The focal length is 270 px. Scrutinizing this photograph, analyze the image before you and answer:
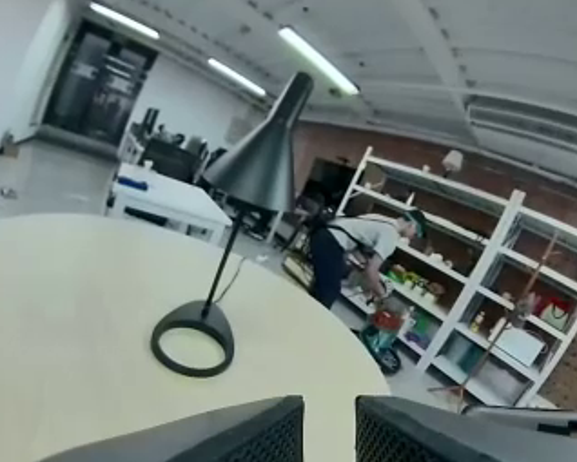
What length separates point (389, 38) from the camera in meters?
2.486

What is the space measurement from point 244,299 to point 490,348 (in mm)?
2166

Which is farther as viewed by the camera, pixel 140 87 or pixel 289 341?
pixel 140 87

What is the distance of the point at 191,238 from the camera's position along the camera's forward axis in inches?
40.13

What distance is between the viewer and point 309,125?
5633 mm

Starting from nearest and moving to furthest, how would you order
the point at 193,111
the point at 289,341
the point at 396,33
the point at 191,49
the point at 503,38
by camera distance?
the point at 289,341 → the point at 503,38 → the point at 396,33 → the point at 191,49 → the point at 193,111

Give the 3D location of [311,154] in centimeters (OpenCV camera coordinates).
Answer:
(43.3, -152.9, 541.3)

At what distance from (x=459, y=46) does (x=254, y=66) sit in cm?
398.5

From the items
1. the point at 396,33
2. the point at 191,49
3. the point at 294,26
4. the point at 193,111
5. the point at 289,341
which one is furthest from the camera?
the point at 193,111

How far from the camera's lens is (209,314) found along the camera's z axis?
518mm

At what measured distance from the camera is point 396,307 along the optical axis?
2879 mm

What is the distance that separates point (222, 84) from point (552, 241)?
19.377ft

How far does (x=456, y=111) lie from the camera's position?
303.7 centimetres

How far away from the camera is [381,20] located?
2264 millimetres

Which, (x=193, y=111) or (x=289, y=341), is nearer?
(x=289, y=341)

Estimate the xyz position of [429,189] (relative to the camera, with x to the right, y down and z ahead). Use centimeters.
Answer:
(185.0, -59.6, 335.0)

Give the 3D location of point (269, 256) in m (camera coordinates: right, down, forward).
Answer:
(-0.284, 0.371, 4.031)

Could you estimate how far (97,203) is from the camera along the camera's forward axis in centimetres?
299.5

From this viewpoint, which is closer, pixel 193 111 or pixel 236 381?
pixel 236 381

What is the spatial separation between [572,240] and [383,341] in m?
2.049

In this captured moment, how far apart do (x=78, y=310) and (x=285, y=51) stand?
4.520m

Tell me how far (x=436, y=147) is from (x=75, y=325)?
4217 millimetres

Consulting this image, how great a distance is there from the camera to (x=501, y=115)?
2222mm
